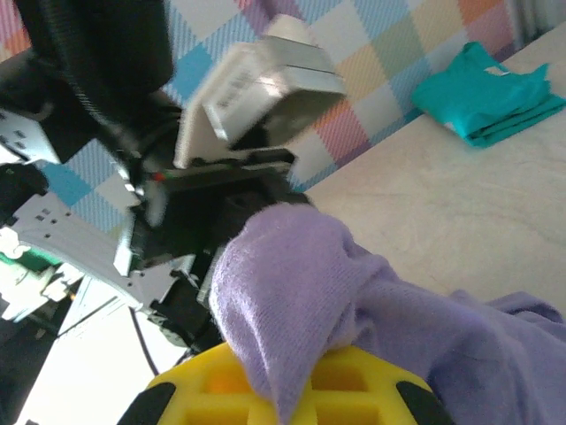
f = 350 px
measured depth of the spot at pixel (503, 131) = 50.3 cm
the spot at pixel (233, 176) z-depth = 16.4 cm
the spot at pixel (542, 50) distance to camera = 60.3 cm
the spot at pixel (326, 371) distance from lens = 7.2 cm
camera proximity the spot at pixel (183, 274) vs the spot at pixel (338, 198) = The spot at pixel (183, 274)
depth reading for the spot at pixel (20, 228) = 39.4 cm
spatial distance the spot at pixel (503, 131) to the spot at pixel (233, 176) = 49.7 cm
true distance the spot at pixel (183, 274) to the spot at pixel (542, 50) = 70.7 cm
